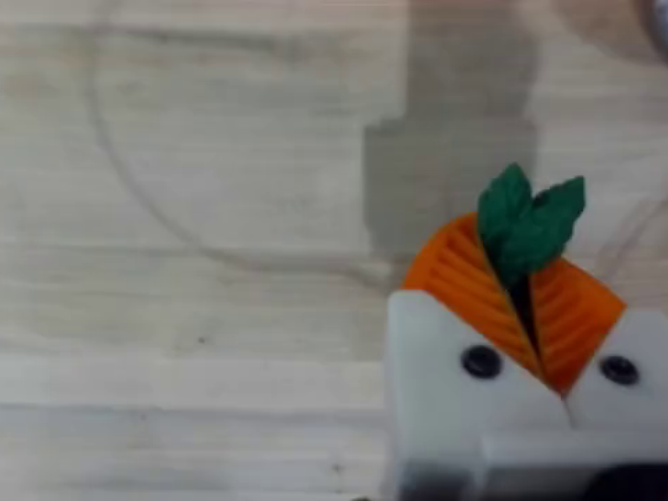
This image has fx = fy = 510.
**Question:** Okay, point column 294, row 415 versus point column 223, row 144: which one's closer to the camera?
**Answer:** Point column 223, row 144.

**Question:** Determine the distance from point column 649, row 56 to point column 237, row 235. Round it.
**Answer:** Around 29cm.

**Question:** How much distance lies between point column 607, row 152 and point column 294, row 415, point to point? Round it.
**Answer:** Around 29cm.

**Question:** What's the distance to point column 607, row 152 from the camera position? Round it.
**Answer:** Around 32cm.

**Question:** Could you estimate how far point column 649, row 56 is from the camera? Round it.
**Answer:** Around 30cm.

